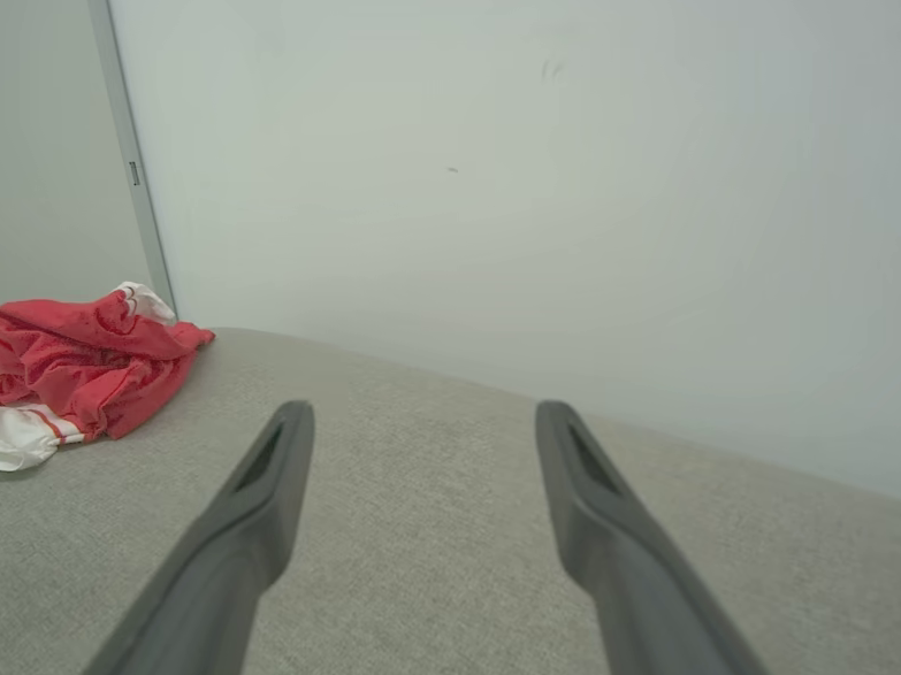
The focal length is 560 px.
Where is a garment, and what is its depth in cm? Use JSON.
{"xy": [91, 360], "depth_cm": 41.2}
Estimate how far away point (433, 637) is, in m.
0.241
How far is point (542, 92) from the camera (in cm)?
52.6
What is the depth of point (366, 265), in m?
0.731
